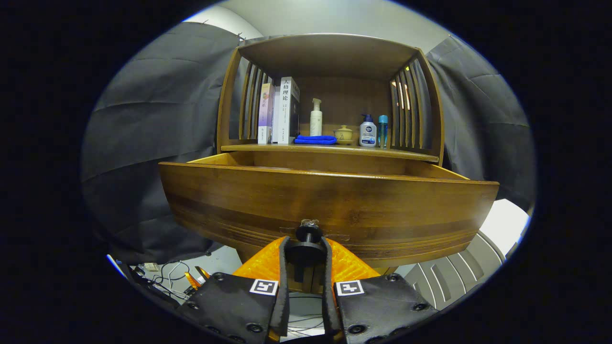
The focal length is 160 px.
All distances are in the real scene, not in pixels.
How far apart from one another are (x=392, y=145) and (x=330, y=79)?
431 mm

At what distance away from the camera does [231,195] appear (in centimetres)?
15.5

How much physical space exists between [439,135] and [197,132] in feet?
3.529

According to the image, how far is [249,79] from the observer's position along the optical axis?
42.4cm

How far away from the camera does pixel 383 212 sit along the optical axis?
5.35 inches

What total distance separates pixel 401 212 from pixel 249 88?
0.583 m

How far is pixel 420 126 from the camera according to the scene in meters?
0.334

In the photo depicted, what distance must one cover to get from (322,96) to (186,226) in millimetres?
690

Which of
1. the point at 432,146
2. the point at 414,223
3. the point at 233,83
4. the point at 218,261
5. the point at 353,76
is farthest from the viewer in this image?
the point at 218,261

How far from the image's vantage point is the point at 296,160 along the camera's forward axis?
435 millimetres

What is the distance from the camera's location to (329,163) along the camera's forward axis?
1.381ft

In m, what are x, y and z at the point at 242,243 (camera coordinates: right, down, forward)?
(-0.088, 0.098, 0.174)

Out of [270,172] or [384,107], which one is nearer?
[270,172]

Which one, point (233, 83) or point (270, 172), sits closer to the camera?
point (270, 172)

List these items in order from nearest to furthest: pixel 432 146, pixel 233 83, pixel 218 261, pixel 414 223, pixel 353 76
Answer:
pixel 414 223
pixel 432 146
pixel 233 83
pixel 353 76
pixel 218 261

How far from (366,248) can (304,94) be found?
685mm

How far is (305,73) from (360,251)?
0.729 metres

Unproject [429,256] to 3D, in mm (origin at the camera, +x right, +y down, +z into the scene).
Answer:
(169, 126, 144)

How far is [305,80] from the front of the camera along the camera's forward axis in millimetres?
579

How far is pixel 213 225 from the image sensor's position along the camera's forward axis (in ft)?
0.575

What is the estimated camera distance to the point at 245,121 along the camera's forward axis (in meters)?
0.458

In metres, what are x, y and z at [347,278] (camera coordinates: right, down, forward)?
(0.022, 0.067, 0.072)
